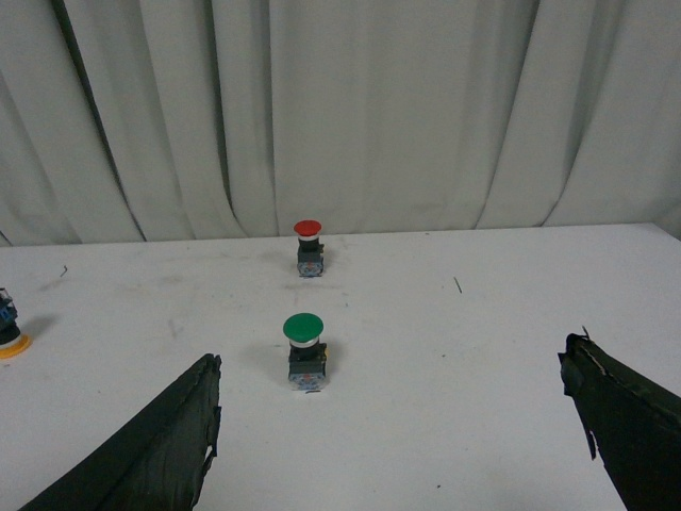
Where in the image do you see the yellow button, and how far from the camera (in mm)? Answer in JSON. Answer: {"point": [10, 333], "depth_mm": 476}
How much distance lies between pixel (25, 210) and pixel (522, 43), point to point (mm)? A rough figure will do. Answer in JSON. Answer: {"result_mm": 774}
